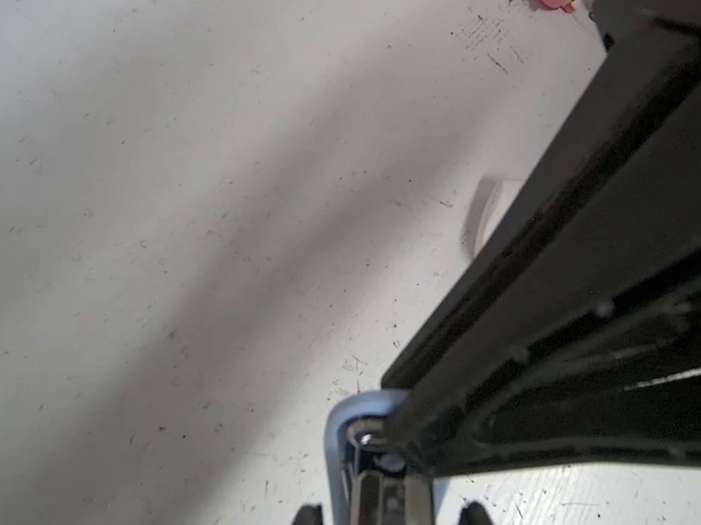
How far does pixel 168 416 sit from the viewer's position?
0.758 feet

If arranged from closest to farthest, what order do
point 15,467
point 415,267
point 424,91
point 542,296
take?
point 542,296
point 15,467
point 415,267
point 424,91

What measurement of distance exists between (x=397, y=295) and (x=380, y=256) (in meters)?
0.024

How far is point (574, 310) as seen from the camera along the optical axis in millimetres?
64

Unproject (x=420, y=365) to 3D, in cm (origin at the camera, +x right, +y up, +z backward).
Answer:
(1.4, -1.8, -9.2)

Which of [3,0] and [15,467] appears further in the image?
[3,0]

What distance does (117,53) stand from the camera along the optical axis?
308 millimetres

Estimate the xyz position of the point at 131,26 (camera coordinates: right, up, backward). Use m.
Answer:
(-0.139, 0.142, -0.318)

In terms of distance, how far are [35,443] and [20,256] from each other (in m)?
0.087

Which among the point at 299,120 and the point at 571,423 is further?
the point at 299,120

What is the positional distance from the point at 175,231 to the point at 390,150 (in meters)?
0.136

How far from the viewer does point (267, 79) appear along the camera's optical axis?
0.315 m

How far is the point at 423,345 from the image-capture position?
3.62 inches

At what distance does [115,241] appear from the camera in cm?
26.1

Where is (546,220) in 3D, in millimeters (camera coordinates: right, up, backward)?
(33, 7, -78)

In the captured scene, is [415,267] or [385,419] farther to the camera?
[415,267]

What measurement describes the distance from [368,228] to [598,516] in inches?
7.26

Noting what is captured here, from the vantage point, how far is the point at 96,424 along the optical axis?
0.227 meters

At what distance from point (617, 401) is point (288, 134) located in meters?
0.252

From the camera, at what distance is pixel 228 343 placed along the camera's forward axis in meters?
0.247

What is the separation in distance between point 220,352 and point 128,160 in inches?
4.66

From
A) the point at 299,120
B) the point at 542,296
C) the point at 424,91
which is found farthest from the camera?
the point at 424,91

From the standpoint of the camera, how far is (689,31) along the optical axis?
2.73 inches
